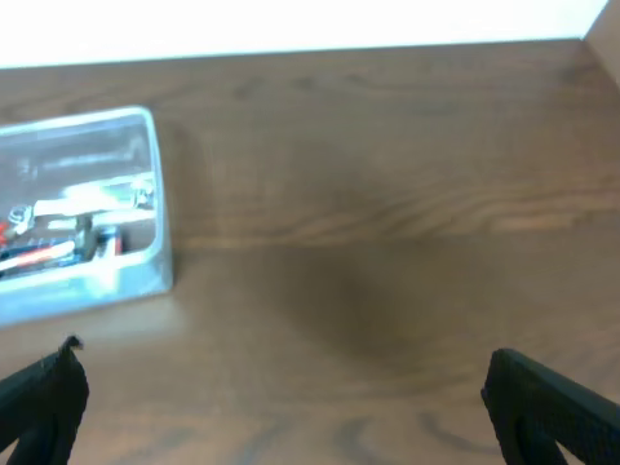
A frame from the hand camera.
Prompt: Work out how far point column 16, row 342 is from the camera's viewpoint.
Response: 390 millimetres

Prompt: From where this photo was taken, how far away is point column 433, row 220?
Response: 495 millimetres

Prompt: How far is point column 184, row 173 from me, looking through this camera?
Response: 511 millimetres

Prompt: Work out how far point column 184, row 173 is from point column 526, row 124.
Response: 462 millimetres

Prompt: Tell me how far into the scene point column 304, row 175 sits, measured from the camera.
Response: 520 millimetres

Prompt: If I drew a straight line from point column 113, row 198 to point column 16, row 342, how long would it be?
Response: 184 millimetres

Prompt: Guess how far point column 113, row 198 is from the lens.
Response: 484 millimetres

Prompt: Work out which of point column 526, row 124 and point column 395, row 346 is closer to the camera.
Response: point column 395, row 346

